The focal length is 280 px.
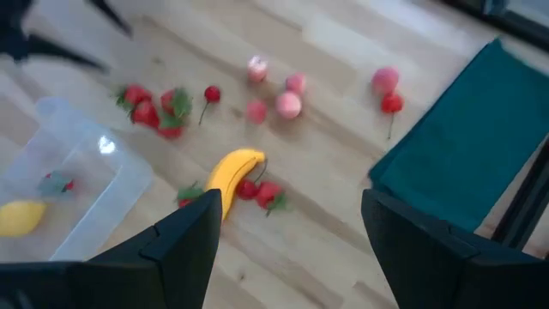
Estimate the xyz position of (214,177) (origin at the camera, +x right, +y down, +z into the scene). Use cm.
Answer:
(-7.0, 2.7, 32.6)

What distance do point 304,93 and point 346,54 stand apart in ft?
0.256

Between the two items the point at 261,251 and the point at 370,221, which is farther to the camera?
the point at 261,251

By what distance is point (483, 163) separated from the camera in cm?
32.1

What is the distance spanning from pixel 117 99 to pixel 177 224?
1.189 feet

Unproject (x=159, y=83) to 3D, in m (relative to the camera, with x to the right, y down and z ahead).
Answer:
(-0.162, -0.099, 0.393)

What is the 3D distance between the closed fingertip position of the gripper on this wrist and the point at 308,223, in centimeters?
23.7

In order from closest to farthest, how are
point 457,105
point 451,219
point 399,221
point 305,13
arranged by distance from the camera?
1. point 399,221
2. point 451,219
3. point 457,105
4. point 305,13

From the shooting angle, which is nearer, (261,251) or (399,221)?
(399,221)

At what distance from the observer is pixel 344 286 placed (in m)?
0.318

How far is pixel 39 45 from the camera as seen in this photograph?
252 mm

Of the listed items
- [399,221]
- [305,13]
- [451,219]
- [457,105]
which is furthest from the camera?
[305,13]

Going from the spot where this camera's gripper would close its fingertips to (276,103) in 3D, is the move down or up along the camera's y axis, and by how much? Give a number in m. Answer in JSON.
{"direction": "up", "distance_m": 0.081}

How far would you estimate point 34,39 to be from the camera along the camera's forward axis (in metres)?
0.248

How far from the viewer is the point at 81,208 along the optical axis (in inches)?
14.49

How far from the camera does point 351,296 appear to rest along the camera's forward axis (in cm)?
31.5

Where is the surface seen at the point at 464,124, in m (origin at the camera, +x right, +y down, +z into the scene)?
(0.227, -0.034, 0.331)

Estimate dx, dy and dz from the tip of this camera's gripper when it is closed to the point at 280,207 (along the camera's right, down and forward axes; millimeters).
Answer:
(-3, 43, 212)

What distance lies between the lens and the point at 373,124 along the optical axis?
35.1 centimetres

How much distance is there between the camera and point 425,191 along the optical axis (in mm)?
321

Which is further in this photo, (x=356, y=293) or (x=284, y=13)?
(x=284, y=13)

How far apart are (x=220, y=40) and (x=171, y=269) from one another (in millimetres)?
387

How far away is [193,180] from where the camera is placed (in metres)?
0.360

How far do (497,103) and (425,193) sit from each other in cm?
14.3

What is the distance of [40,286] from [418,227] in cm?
7.9

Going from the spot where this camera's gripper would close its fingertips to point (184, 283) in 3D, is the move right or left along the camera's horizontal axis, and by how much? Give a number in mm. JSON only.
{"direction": "left", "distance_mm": 33}

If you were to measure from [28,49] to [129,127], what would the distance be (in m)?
0.151
